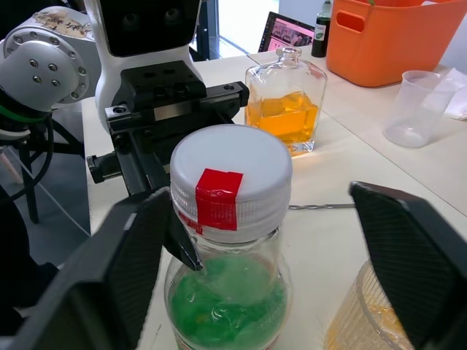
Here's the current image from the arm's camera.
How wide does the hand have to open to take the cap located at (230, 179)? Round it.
3cm.
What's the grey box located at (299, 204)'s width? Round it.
Not in frame.
